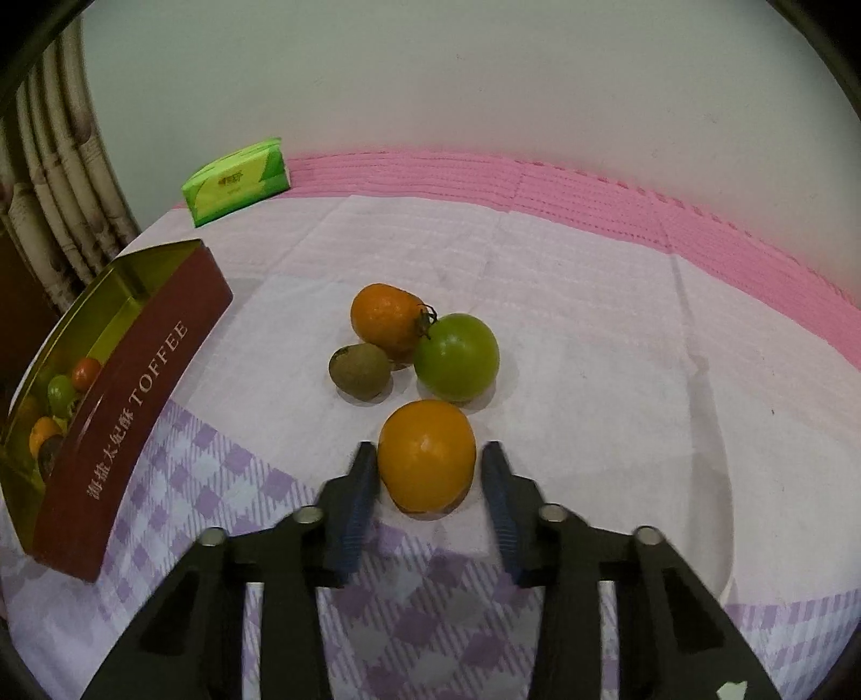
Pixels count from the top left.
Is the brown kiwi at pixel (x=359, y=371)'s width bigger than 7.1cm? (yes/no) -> No
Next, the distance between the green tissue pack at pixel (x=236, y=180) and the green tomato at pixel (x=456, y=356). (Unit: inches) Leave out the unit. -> 13.9
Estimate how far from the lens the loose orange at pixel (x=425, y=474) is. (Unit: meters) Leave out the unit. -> 0.099
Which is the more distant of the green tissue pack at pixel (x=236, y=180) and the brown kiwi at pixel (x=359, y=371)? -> green tissue pack
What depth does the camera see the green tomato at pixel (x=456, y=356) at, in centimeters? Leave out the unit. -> 12.3
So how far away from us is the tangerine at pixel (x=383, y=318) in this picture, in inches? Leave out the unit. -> 5.4
